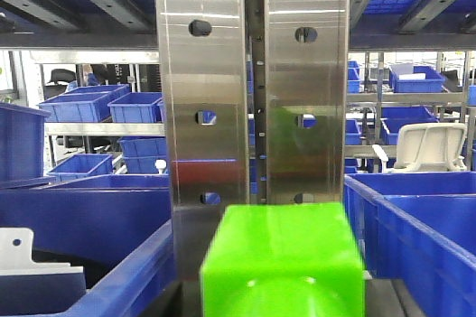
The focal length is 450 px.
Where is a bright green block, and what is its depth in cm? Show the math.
Pixel: (282, 275)
Edge pixels: (203, 310), (364, 310)
Size in the image = 364 - 203 = 161 px
True size ≈ 3.1 cm
Depth = focal length * true size / size in the image = 450 * 3.1 / 161 = 8.7 cm
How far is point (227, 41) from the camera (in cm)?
23.5
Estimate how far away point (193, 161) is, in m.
0.253
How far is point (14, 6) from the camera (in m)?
0.802
